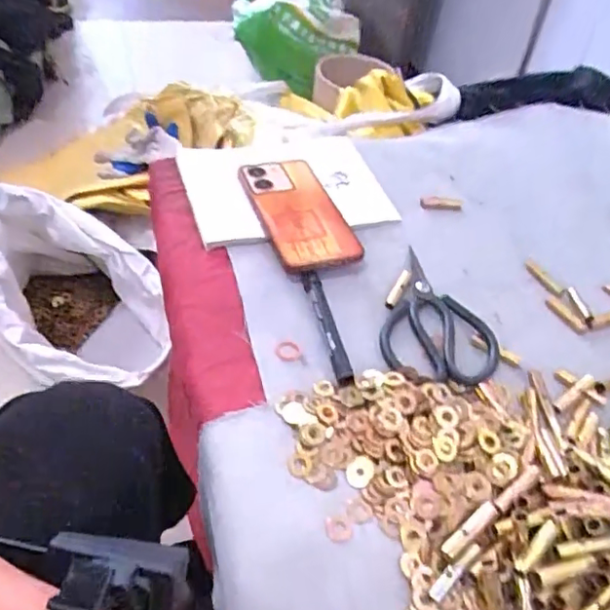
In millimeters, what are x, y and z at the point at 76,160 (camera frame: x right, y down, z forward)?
(-454, -288, 1130)

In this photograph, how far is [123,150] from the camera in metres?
1.004

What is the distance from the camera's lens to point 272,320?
1.524 feet

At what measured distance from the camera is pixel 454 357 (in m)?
0.454

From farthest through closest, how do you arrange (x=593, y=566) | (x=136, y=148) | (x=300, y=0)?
(x=300, y=0) > (x=136, y=148) > (x=593, y=566)

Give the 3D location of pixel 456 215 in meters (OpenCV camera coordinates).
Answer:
(0.153, -0.090, 0.576)

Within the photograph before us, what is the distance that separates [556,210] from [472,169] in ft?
0.330

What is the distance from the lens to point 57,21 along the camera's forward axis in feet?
4.148

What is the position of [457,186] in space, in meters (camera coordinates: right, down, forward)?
(0.162, -0.126, 0.604)

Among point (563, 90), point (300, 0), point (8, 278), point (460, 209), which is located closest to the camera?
point (460, 209)

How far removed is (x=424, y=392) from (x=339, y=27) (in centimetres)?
124.2

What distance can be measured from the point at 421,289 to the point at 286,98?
0.881 meters

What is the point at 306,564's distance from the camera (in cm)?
35.2

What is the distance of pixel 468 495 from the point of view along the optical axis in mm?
370

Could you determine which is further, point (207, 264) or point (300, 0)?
point (300, 0)

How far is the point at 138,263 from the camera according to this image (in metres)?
0.731

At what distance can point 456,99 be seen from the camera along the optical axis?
36.10 inches

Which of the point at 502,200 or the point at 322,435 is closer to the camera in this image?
the point at 322,435

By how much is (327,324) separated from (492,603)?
0.223m

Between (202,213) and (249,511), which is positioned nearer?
(249,511)

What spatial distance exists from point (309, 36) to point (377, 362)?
1.041m

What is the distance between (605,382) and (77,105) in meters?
1.196

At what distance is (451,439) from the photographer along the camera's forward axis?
396 mm
